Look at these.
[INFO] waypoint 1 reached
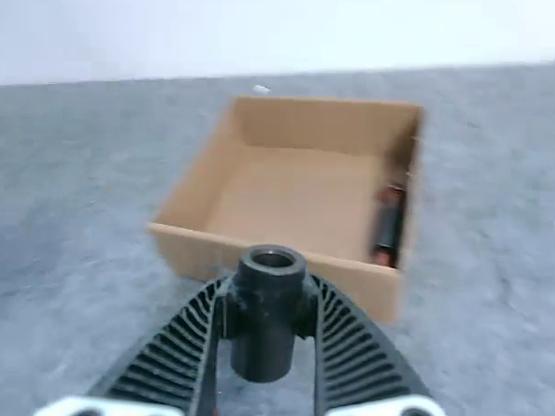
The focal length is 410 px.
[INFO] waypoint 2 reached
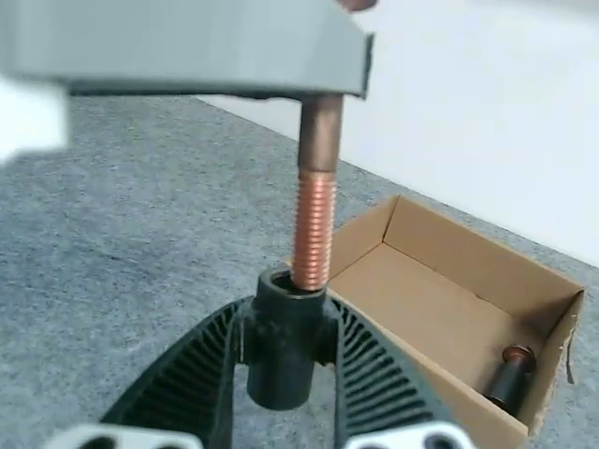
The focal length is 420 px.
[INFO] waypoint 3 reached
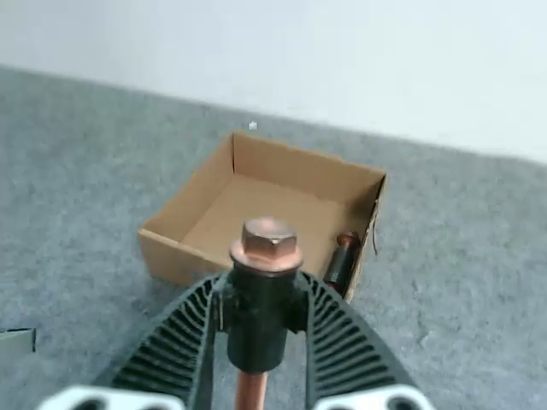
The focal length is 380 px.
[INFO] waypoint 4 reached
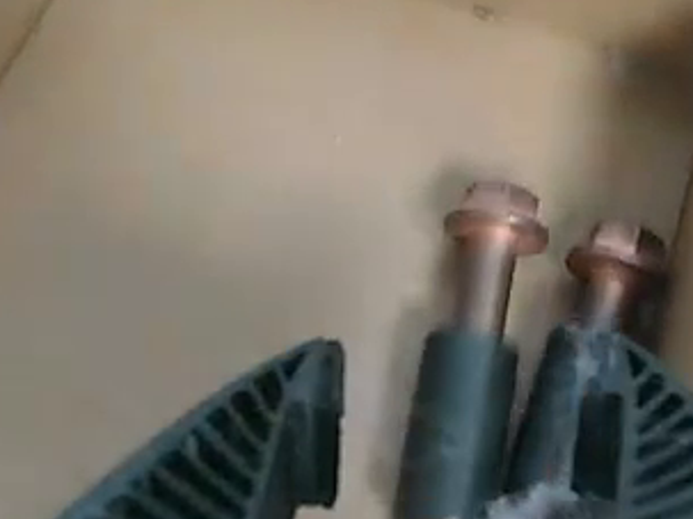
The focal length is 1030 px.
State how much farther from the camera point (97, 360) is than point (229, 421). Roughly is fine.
94 mm.
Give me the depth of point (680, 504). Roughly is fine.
96 mm.
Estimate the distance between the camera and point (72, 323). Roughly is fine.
209 mm.
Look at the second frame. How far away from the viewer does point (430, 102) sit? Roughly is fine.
446 mm.
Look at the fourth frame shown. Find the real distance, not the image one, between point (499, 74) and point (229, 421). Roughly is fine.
134 mm.
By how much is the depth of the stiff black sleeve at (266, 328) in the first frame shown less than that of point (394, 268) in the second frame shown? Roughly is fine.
240 mm.
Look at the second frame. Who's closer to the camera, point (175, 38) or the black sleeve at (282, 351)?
Point (175, 38).
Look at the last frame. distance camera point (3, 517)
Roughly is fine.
196 mm.
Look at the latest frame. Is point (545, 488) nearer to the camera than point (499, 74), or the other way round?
Point (545, 488).
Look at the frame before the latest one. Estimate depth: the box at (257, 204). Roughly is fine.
370 mm.
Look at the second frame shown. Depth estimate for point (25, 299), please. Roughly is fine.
268 mm.
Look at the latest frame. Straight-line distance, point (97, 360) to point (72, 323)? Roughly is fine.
9 mm.
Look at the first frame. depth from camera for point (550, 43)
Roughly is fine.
370 mm.
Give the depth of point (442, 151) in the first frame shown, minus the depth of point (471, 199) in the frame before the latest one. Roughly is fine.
-65 mm.
